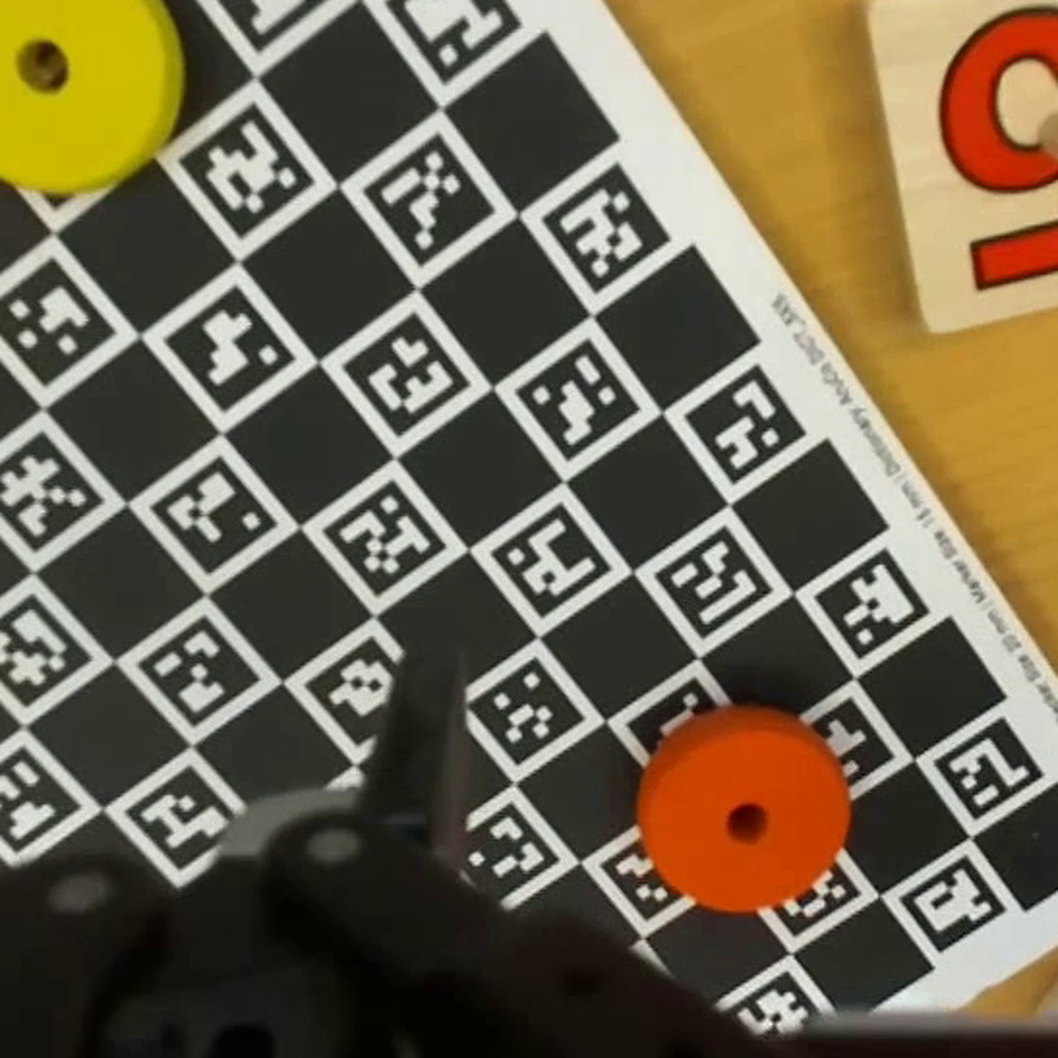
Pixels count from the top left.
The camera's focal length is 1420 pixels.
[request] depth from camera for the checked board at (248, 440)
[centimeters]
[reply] 23.1cm
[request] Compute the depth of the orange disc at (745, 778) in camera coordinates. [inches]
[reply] 9.5in
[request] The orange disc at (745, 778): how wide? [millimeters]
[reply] 37mm
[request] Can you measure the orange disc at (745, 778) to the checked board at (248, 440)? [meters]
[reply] 0.101m
